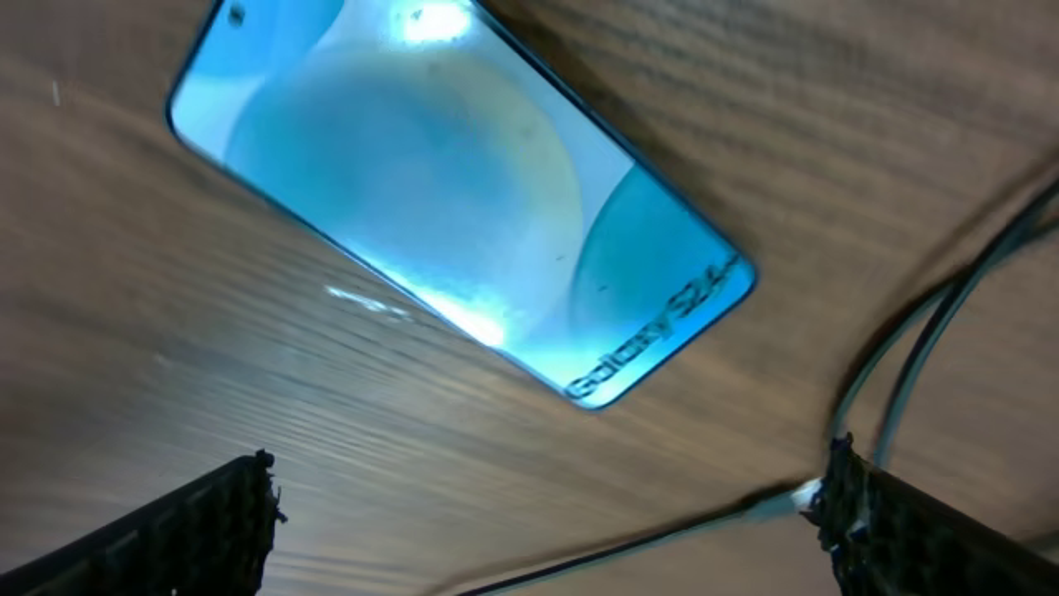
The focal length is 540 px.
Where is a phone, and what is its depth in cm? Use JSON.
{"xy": [376, 108], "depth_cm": 13.3}
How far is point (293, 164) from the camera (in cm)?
13.9
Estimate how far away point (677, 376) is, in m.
0.19
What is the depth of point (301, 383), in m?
0.19
